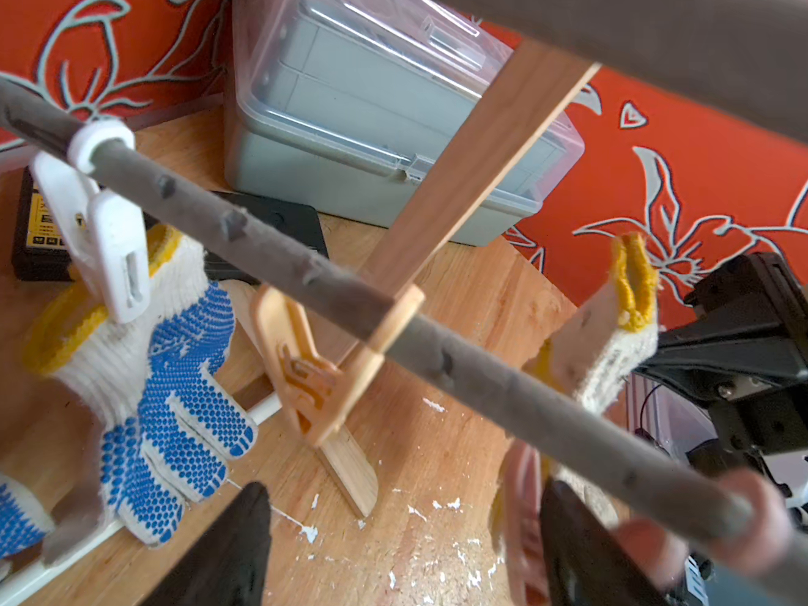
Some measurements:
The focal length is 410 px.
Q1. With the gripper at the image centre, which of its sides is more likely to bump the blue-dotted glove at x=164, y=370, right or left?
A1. left

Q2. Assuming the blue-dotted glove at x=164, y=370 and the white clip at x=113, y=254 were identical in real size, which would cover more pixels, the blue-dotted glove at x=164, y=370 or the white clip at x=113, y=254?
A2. the white clip

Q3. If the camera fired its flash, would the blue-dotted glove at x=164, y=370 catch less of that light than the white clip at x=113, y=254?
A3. yes

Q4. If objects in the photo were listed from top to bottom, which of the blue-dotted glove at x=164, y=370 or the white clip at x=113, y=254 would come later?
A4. the blue-dotted glove

